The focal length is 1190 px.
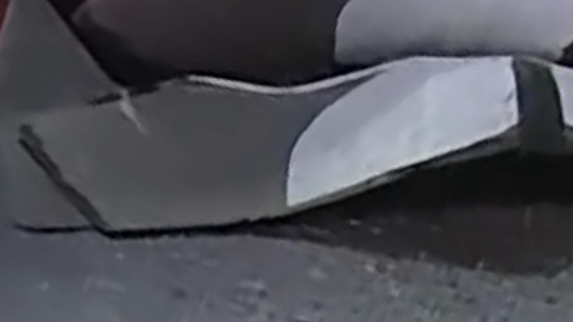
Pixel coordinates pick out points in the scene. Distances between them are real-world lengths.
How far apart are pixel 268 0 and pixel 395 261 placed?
0.360ft

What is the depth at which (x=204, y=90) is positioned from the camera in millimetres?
423

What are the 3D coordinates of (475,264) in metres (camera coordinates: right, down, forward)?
(0.057, 0.031, 0.352)

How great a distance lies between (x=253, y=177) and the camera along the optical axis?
1.267 feet

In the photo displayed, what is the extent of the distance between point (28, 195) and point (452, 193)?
13.6cm

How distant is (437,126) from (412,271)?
4.4cm

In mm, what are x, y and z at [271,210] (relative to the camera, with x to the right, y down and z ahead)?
(-4, 15, 371)

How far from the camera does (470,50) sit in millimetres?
398

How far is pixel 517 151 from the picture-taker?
1.141ft

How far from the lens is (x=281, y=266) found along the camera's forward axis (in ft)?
1.167

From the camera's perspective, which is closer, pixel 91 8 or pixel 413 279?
pixel 413 279

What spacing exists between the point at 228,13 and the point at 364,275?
0.115 meters

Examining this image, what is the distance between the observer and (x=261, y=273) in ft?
1.155

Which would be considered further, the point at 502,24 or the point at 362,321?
the point at 502,24

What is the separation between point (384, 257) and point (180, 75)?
11.5 cm

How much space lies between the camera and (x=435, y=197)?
367 mm

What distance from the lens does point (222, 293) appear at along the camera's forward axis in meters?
0.349

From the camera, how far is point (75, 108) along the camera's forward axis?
41.6 centimetres

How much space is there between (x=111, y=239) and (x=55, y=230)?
0.019 meters

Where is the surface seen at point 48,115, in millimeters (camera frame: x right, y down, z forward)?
(-81, -16, 413)

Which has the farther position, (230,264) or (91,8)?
(91,8)
